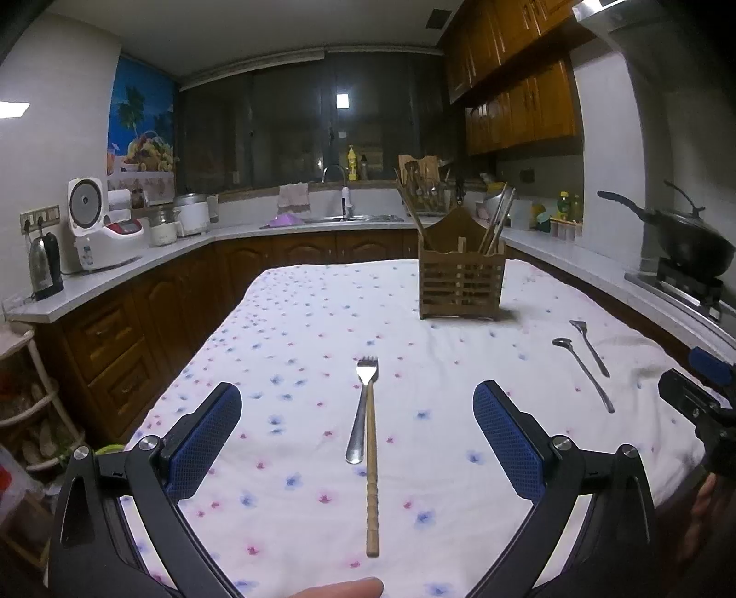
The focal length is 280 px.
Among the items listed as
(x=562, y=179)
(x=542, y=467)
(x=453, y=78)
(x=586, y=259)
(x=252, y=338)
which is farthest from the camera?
(x=453, y=78)

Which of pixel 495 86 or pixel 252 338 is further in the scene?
pixel 495 86

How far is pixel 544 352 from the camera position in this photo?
340mm

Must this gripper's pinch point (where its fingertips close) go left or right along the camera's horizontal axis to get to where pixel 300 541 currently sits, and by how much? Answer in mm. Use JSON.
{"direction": "left", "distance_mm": 37}

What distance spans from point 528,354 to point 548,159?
1579 mm

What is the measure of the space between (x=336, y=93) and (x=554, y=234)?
1.835m

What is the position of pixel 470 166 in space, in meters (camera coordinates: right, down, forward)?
(0.906, -1.060, 1.908)

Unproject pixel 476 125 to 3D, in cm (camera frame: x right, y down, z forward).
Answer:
(85.4, -123.5, 156.8)

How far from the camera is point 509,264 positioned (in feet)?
2.428

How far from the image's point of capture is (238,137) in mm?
1882

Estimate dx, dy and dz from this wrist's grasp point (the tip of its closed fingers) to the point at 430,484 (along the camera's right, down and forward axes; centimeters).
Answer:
(6.0, 10.8, 5.4)

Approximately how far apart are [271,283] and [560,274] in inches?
31.66

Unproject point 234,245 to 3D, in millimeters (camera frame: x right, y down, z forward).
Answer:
(-670, -317, 1472)

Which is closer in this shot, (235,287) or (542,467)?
(542,467)

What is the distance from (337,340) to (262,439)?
20.1 centimetres

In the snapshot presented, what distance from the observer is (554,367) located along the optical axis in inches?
11.99

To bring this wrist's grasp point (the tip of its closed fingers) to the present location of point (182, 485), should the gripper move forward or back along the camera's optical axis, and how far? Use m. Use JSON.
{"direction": "back", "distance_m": 0.072}

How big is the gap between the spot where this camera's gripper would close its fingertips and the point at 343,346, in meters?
0.266

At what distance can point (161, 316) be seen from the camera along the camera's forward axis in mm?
1001

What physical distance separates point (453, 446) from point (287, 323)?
1.095ft

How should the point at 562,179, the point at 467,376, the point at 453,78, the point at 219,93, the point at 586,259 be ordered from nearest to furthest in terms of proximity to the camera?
the point at 467,376 < the point at 586,259 < the point at 562,179 < the point at 453,78 < the point at 219,93

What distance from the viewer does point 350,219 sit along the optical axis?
181.0cm

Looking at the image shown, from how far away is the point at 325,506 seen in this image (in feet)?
0.561

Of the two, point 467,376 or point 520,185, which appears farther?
point 520,185

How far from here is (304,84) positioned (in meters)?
1.745

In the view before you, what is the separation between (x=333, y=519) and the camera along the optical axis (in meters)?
0.160

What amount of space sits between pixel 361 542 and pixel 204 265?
1514 mm
